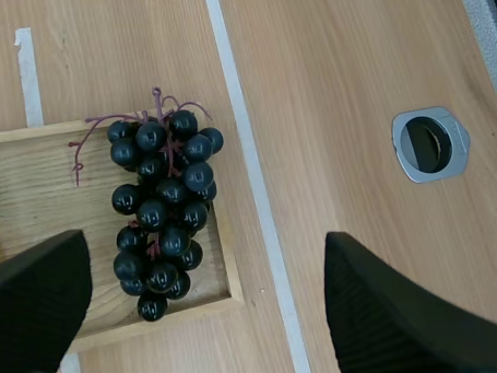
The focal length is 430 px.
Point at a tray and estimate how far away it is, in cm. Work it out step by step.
Pixel: (32, 198)
Edges: (71, 121), (128, 336)
Apparent span = sqrt((128 - 71)**2 + (336 - 121)**2) = 222 px
Physical span ~ 15.9 cm
Depth = focal length * physical span / apparent span = 430 * 15.9 / 222 = 30.8 cm
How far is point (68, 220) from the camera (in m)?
0.314
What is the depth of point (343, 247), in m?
0.100
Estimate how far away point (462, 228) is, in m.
0.389
